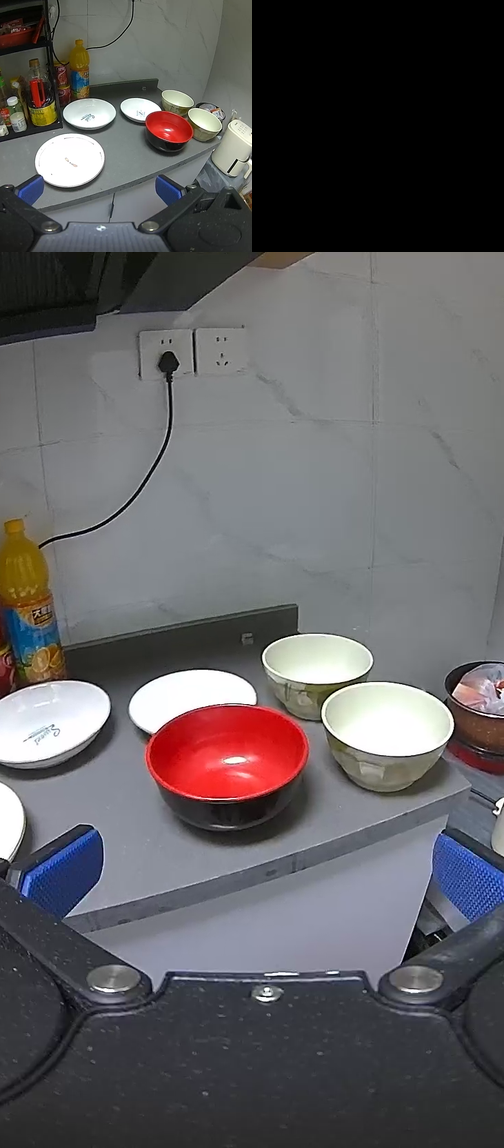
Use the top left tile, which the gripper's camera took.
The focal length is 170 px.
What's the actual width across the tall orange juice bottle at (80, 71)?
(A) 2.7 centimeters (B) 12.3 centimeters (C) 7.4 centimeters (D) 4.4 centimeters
(C) 7.4 centimeters
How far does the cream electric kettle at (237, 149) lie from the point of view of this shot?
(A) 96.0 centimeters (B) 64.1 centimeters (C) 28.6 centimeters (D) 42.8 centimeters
(B) 64.1 centimeters
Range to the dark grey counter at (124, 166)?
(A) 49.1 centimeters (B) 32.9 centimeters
(A) 49.1 centimeters
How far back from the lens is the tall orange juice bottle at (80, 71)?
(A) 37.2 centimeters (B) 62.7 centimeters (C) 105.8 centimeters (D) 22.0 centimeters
(B) 62.7 centimeters
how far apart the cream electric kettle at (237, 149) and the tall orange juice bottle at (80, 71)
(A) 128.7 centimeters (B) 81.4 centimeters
(B) 81.4 centimeters
